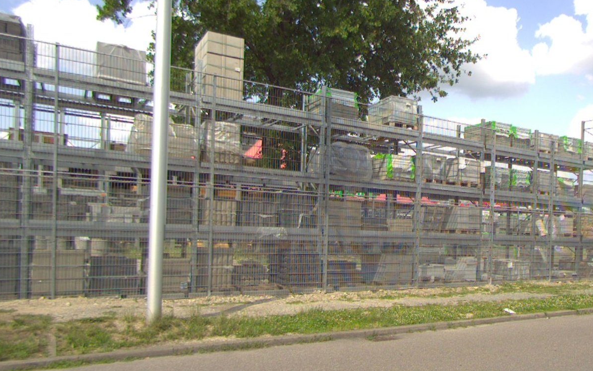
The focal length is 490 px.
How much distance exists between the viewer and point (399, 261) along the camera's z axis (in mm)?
11844

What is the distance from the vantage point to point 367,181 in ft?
38.7

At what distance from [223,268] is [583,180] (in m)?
12.4

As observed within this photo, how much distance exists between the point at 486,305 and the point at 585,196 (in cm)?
828

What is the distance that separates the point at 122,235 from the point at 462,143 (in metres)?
8.82

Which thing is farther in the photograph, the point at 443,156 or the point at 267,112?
the point at 443,156

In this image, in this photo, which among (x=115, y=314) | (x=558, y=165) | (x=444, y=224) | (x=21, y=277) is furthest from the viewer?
(x=558, y=165)

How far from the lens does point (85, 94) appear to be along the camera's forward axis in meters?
10.6

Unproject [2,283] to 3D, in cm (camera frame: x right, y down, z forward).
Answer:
(-477, 157, 868)

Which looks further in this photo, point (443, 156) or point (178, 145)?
point (443, 156)

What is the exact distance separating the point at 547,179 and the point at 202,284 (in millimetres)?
10325

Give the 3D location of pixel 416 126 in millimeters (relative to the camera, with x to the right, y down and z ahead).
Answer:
(2938, -1409, 11825)

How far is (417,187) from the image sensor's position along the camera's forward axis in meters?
11.8

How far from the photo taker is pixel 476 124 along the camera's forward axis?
502 inches

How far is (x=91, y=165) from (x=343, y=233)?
5394 mm

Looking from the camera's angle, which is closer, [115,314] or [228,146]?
[115,314]

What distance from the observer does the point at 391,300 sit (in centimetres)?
936

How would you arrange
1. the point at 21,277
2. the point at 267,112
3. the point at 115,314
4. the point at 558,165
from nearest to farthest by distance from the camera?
the point at 115,314, the point at 21,277, the point at 267,112, the point at 558,165

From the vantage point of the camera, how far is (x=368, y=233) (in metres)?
11.5

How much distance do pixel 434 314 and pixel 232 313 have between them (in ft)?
11.4

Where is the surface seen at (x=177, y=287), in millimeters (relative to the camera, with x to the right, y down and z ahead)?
(-2256, 1905, 9714)

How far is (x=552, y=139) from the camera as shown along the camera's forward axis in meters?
14.9

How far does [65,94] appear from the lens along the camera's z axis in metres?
10.4
